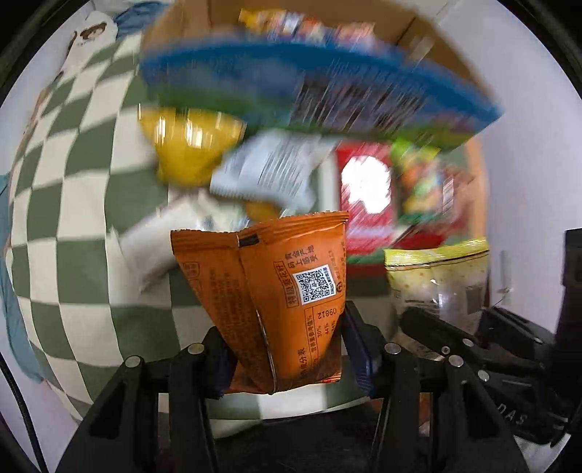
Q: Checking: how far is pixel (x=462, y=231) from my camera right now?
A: 20.9 cm
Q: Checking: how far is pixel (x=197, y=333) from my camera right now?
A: 16.4 cm
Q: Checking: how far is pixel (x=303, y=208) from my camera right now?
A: 17.6 cm
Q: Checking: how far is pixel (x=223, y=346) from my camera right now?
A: 8.1 cm
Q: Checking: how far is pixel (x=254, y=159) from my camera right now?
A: 16.7 cm
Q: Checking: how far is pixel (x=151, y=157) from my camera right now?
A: 15.6 cm
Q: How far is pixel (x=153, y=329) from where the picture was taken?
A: 15.4 cm
